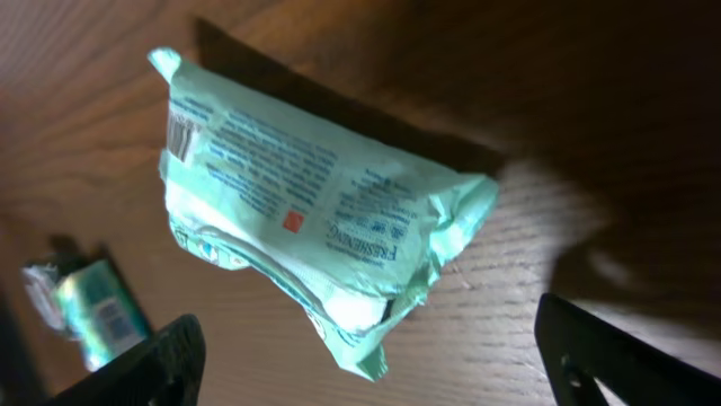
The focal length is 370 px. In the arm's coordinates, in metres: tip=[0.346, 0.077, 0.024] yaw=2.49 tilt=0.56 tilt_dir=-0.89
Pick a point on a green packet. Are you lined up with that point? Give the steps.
Green packet: pixel (301, 202)
Going straight down, the gripper lands at: (371, 320)
Offset right in the image ≈ -0.025 m
Offset up in the image ≈ 0.029 m
Image right, in the arm's axes = (cos(yaw), sin(yaw)) = (cos(2.49), sin(2.49)) = (-0.795, 0.606)
Image up, in the arm's axes = (-sin(yaw), cos(yaw)) = (-0.606, -0.795)
Move = offset right × image right + offset up × image up = -0.025 × (-0.795, 0.606) + 0.029 × (-0.606, -0.795) = (0.002, -0.038) m
Goal = tip + move = (0.346, 0.077) + (0.002, -0.038) = (0.348, 0.039) m
Length of the move = √(0.002² + (-0.038)²) = 0.038 m
Lined up (within 0.02 m)? 0.038 ≥ 0.02, so no
